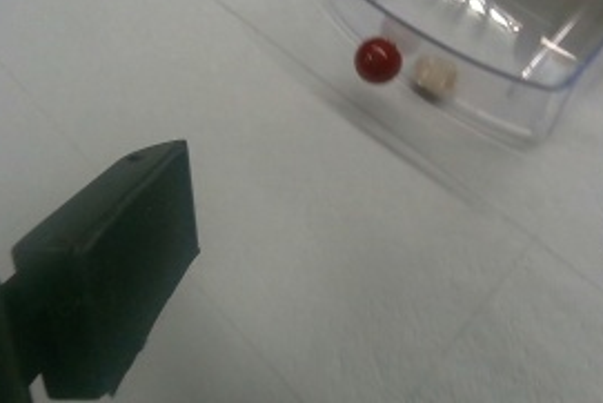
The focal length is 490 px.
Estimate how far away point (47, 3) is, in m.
0.24
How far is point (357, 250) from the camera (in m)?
0.17
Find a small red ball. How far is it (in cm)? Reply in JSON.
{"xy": [377, 54], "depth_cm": 17.1}
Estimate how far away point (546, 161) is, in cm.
18.3
